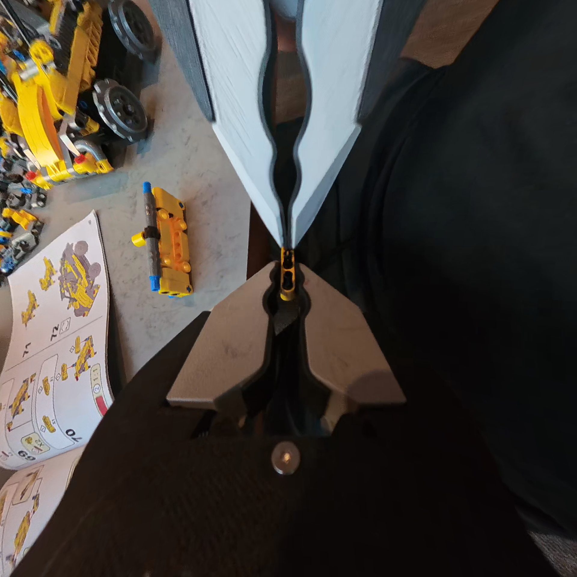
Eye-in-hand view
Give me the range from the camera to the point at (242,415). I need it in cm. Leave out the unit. 7.1
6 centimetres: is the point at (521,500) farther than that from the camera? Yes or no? Yes.
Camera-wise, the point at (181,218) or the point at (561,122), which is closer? point at (561,122)
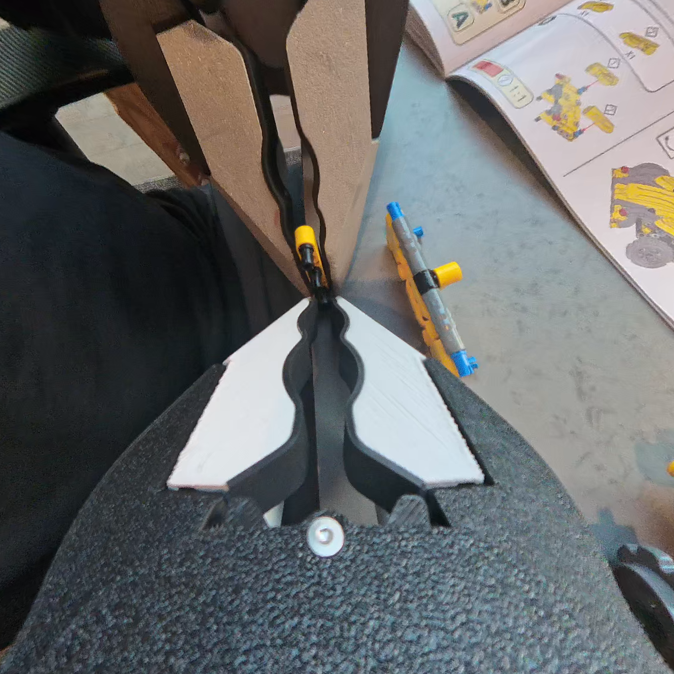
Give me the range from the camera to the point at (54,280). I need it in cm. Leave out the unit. 15.2
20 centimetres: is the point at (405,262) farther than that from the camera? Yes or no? No.
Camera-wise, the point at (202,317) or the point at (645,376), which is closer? point at (645,376)
